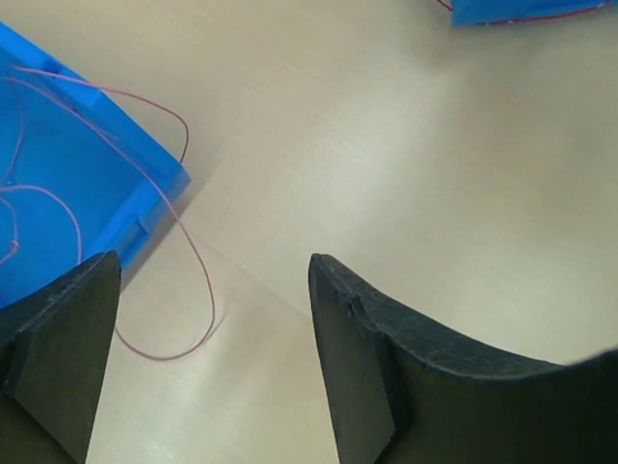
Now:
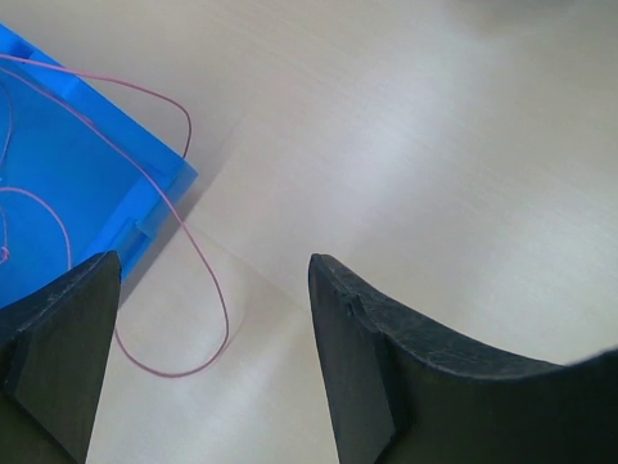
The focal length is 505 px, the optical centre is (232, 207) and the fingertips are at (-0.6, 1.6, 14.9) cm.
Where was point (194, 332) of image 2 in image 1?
[184, 320]
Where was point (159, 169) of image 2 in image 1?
[160, 171]
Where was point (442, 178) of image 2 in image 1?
[407, 195]
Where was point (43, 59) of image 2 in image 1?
[70, 74]
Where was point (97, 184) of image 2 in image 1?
[99, 186]
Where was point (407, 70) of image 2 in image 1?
[374, 101]
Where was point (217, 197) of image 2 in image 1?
[207, 200]
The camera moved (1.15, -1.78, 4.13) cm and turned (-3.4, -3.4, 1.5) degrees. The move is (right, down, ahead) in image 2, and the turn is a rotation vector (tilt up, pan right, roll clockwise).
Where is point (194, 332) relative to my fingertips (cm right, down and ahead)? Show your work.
Match in image 1: (184, 320)
Lens distortion: small
With the camera's turn undone = (184, 320) rotated by (3.4, 3.4, -1.5) degrees = (217, 289)
Shift in y = 289 − 332 = -43 px
Pixels from centre = 289 − 207 = 82 px
Depth = (focal length × move down − pixels from centre × move ahead) / shift = (505 × (-1.78) − 82 × 4.13) / (-43) = (-898.9 − 338.66) / (-43) = -1237.56 / (-43) = 28.8 cm
Right of the camera = (x − centre x) × depth / focal length = (194 − 232) × 28.8 / 505 = -2.2 cm
Down from the camera = (y − centre y) × depth / focal length = (332 − 207) × 28.8 / 505 = 7.1 cm
Offset = (right, down, depth) − fingertips = (-2.2, 7.1, 28.8) − (-0.6, 1.6, 14.9) = (-1.6, 5.5, 13.9) cm
Is that point where the fingertips would close? no
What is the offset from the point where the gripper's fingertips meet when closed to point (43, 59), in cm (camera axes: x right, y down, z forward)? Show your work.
Match in image 1: (70, 74)
Lens distortion: small
With the camera's turn undone = (70, 74) rotated by (3.4, 3.4, -1.5) degrees = (96, 48)
Shift in x = 96 − 43 = 53 px
Pixels from centre = 96 − 232 = -136 px
Depth = (focal length × move right − pixels from centre × move ahead) / shift = (505 × 1.15 − (-136) × 4.13) / 53 = (580.75 − (-561.68)) / 53 = 1142.43 / 53 = 21.6 cm
Right of the camera = (x − centre x) × depth / focal length = (43 − 232) × 21.6 / 505 = -8.1 cm
Down from the camera = (y − centre y) × depth / focal length = (59 − 207) × 21.6 / 505 = -6.3 cm
Offset = (right, down, depth) − fingertips = (-8.1, -6.3, 21.6) − (-0.6, 1.6, 14.9) = (-7.5, -7.9, 6.7) cm
Is that point where the fingertips would close? no
